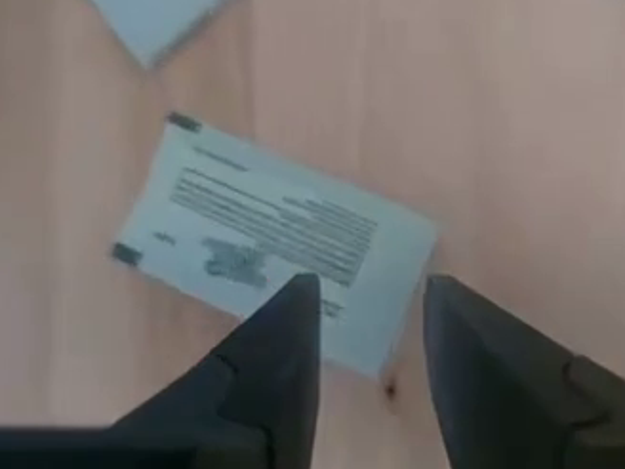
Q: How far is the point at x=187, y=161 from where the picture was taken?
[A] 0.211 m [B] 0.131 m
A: [B]
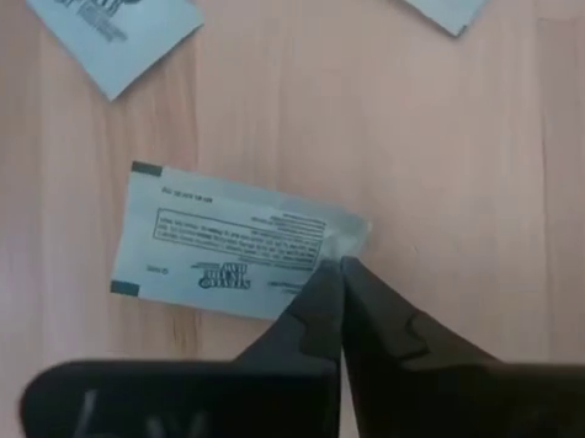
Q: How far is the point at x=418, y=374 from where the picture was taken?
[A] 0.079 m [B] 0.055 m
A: [B]
